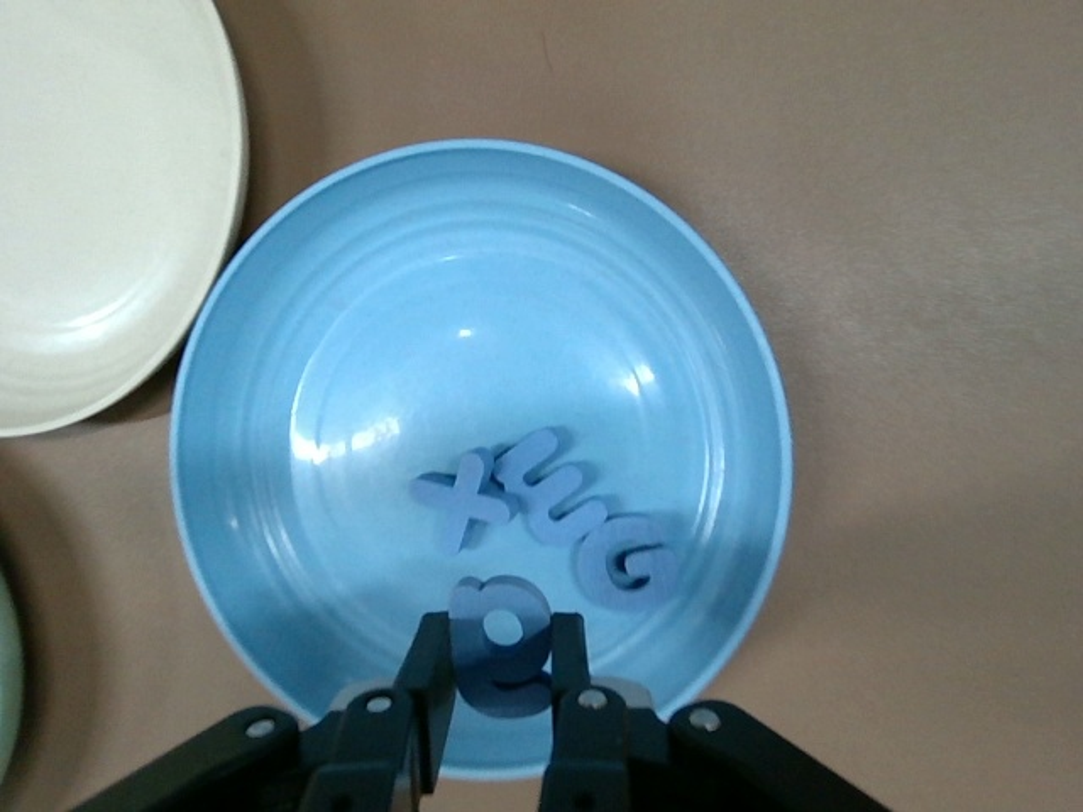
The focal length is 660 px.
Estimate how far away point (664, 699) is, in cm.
19.6
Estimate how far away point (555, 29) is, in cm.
21.9
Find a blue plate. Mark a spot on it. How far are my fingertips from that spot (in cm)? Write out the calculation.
Where the fingertips would meet: at (501, 647), depth ≈ 16.4 cm
Blue plate: at (457, 296), depth ≈ 22.3 cm
Ahead = object depth - fingertip depth = 22.3 - 16.4 = 5.9 cm
Right of the fingertips ≈ -1.9 cm
Down from the fingertips ≈ -9.8 cm
Distance = sqrt(ahead^2 + right^2 + down^2) = sqrt(5.9^2 + (-1.9)^2 + (-9.8)^2) = 11.6 cm
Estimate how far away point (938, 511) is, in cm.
20.6
